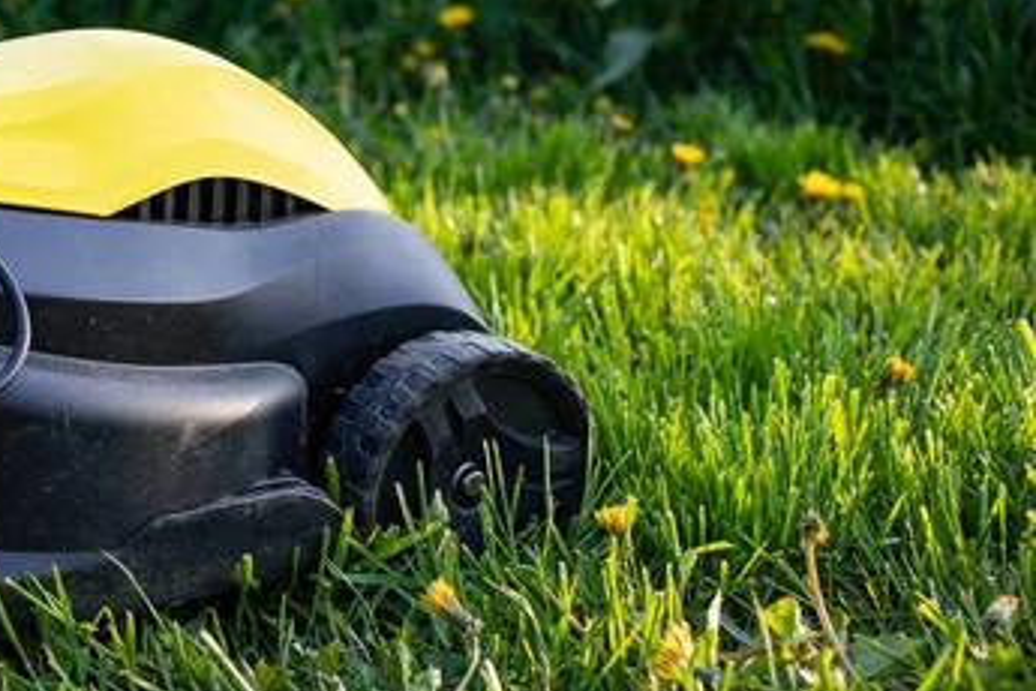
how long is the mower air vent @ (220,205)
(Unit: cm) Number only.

9.7

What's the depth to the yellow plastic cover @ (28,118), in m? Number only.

1.453

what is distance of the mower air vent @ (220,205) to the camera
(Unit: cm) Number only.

149.9

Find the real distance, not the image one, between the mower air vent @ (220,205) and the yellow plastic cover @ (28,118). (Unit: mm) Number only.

111

